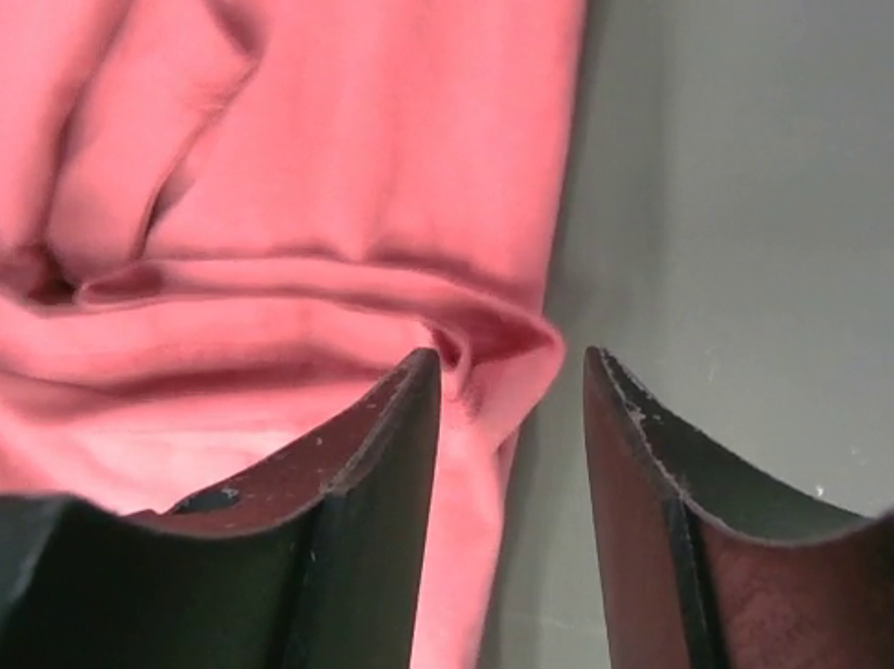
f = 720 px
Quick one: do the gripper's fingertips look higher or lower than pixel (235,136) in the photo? Lower
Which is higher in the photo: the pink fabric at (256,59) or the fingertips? The pink fabric at (256,59)
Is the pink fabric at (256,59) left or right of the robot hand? Left
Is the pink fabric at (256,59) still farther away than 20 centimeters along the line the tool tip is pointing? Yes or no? No
